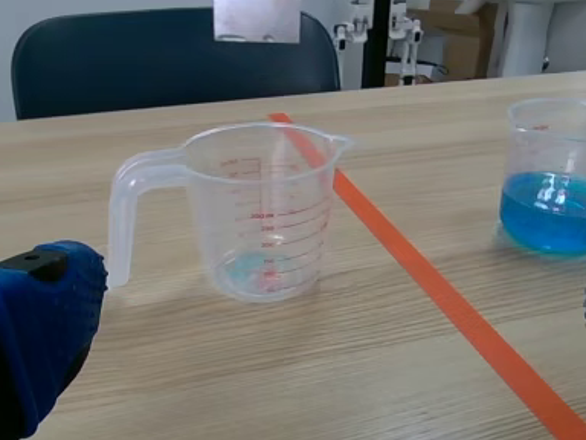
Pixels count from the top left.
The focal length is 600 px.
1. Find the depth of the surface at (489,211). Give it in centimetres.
48.5 centimetres
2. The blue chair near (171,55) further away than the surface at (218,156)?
Yes
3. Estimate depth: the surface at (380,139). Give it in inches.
24.9 inches
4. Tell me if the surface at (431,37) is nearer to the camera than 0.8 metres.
No
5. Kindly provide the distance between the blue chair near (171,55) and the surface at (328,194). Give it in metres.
0.482 metres
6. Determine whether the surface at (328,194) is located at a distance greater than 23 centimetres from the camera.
Yes
